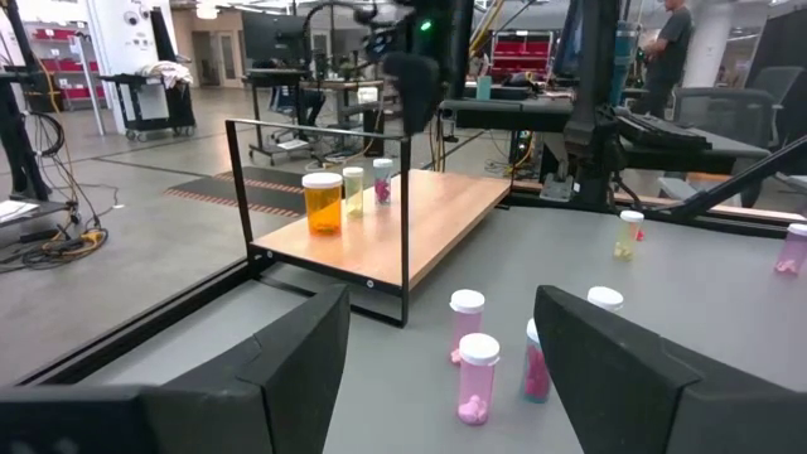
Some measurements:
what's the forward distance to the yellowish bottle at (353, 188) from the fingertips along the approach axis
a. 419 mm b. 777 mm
a. 419 mm
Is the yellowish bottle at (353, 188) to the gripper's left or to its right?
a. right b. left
b. left
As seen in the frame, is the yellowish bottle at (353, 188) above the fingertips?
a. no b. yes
b. yes
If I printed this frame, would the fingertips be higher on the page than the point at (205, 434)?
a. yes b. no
a. yes
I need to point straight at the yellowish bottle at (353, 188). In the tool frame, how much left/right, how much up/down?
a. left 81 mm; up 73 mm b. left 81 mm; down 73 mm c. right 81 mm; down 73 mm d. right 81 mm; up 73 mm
b. left 81 mm; down 73 mm
